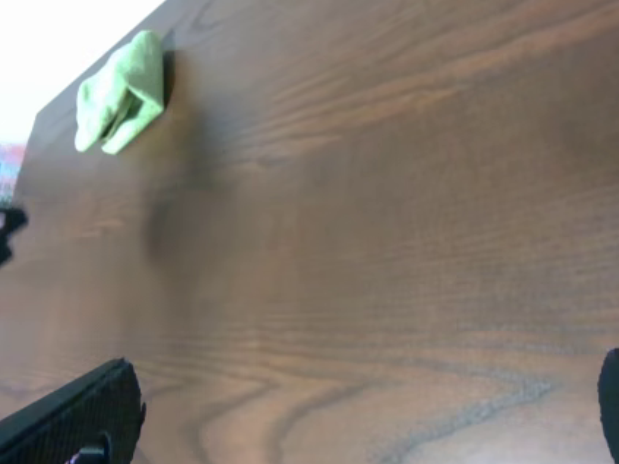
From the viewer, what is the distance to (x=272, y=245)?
383 millimetres

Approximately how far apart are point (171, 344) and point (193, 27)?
0.39 m

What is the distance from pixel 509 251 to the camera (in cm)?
24.4

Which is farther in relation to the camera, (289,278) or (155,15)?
(155,15)

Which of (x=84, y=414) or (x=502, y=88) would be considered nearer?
(x=84, y=414)

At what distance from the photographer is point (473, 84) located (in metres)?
0.29

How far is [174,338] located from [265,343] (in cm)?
12.4

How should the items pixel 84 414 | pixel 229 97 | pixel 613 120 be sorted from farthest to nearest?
pixel 229 97 → pixel 613 120 → pixel 84 414

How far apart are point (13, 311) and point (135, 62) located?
45.1 centimetres

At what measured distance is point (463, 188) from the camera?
0.27 metres

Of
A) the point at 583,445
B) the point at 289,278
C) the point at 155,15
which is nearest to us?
the point at 583,445

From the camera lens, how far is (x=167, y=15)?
67.2cm

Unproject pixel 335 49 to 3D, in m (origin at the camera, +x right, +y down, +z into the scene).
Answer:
(0.023, -0.153, 0.391)

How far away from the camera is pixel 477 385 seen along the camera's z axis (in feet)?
0.79

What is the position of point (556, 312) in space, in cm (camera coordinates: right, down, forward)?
(12.0, 3.9, 22.0)

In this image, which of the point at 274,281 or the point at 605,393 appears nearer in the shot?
the point at 605,393

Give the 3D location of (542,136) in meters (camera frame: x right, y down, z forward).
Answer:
(0.127, -0.052, 0.246)

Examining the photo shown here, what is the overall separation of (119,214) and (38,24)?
418 mm

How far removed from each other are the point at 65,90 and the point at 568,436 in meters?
0.99

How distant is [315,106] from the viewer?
1.279 feet

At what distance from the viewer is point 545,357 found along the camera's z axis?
8.62 inches

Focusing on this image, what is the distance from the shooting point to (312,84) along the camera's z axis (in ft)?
1.31

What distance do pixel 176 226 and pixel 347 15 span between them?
10.35 inches
